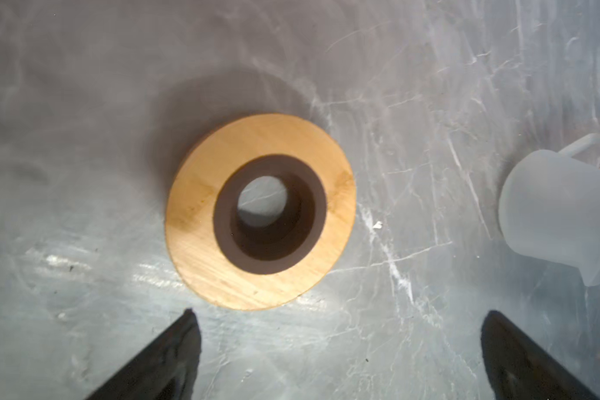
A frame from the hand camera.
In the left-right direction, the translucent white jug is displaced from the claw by 7.6 inches right.
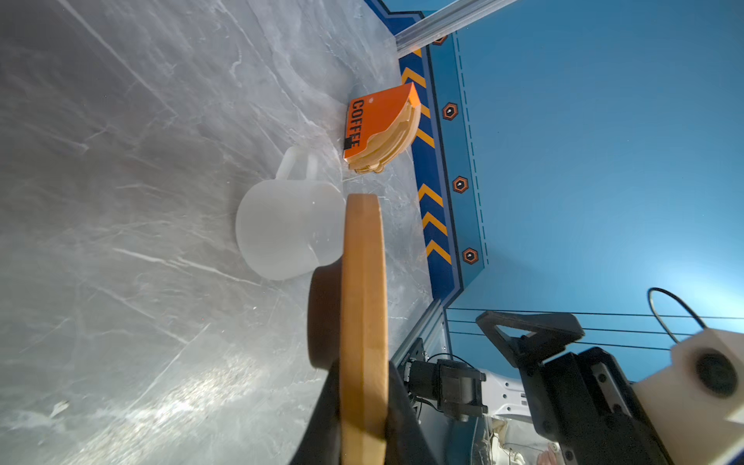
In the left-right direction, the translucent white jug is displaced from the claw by 2.4 inches left.
